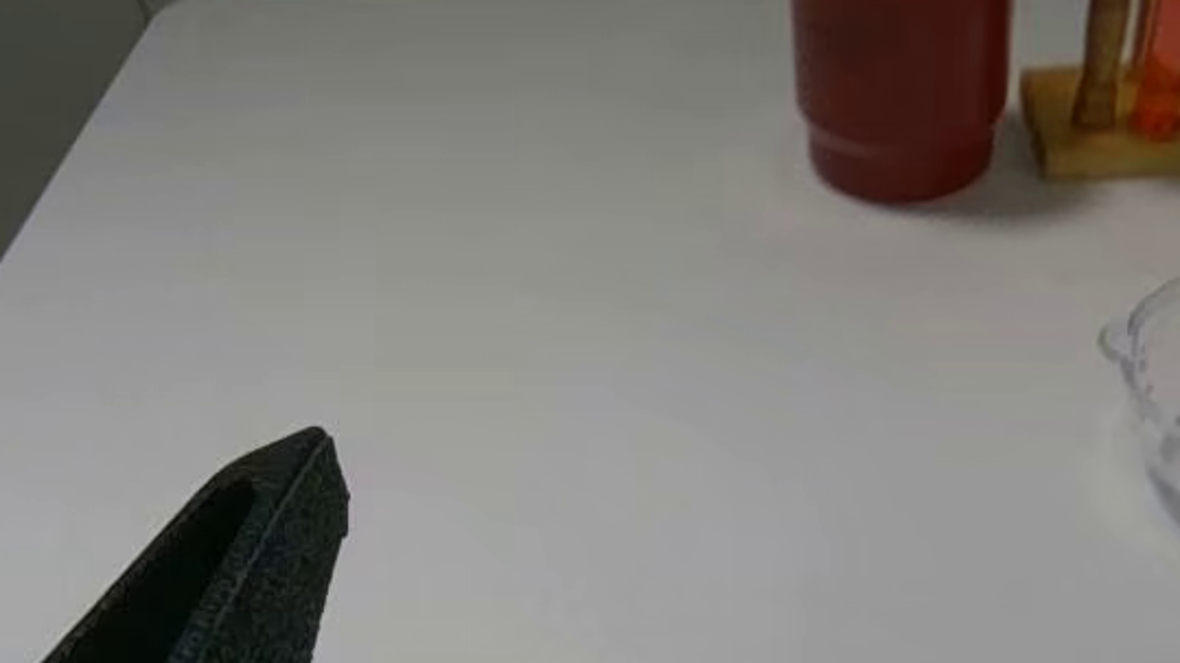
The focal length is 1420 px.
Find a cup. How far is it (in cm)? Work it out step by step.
Pixel: (896, 25)
Edges: (795, 42), (1008, 42)
Size in the image = 1008 − 795 = 213 px
Actual size ≈ 7.2 cm
Distance = focal length × actual size ÷ size in the image = 1420 × 7.2 ÷ 213 = 48.0 cm
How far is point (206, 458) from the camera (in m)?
0.438
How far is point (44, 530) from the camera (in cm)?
41.9
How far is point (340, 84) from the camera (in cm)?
60.1
